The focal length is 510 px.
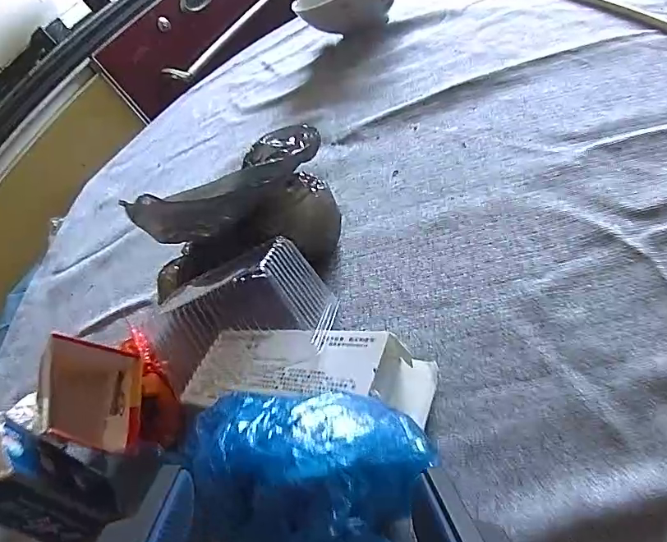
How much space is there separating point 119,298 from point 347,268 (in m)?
0.209

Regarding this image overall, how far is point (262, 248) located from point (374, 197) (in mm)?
88

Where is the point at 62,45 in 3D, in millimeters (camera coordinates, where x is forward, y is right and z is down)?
(698, -437, -395)

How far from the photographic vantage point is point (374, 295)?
0.241 m

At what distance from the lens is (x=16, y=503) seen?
17.8 centimetres

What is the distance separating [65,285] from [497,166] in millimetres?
407

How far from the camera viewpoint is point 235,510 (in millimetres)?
127

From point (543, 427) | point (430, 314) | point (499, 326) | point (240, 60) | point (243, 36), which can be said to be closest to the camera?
point (543, 427)

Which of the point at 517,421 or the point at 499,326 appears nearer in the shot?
the point at 517,421

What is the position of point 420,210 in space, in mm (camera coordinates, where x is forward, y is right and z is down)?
(266, 46, -33)

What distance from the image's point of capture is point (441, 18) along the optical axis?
43.0 cm

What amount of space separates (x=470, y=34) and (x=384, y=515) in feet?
1.260

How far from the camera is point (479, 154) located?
27.3cm

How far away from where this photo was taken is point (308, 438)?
13.1 centimetres

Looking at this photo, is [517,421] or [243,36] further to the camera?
[243,36]

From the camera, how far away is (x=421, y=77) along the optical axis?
366 millimetres

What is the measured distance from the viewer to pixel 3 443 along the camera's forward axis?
17.6 centimetres
